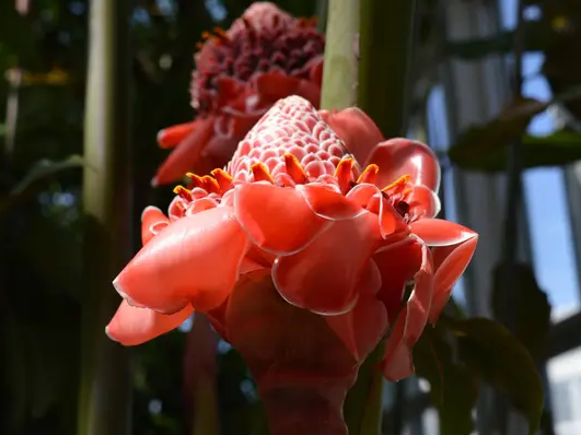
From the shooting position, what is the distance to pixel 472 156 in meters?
0.61

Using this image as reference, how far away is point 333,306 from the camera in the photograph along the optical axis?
0.24 m

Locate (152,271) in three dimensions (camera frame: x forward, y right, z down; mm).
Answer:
(247, -44, 17)

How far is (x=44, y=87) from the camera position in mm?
1224

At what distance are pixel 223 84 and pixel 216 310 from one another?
225 mm

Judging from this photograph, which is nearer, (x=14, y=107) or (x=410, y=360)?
(x=410, y=360)

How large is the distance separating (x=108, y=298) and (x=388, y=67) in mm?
198

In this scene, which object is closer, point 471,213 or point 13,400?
point 13,400

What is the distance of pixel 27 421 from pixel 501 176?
909mm

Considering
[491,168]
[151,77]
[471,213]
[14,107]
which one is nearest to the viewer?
[491,168]

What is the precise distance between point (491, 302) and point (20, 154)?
2.27 feet

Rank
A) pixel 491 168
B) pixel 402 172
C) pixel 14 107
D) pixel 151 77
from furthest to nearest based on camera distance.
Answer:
pixel 151 77 → pixel 14 107 → pixel 491 168 → pixel 402 172

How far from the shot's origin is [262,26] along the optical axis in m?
0.52

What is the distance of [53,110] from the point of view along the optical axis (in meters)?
1.26

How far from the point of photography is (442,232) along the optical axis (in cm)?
28

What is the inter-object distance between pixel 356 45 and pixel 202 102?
6.6 inches

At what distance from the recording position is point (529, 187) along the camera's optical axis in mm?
1478

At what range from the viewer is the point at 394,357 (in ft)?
0.88

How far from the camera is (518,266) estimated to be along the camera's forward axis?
654mm

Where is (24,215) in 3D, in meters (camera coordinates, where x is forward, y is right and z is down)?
(0.90, -0.31, 0.00)

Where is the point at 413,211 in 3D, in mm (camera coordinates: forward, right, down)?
(302, 47, -2)

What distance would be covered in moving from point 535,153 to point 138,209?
0.43m

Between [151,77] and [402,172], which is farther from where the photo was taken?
[151,77]
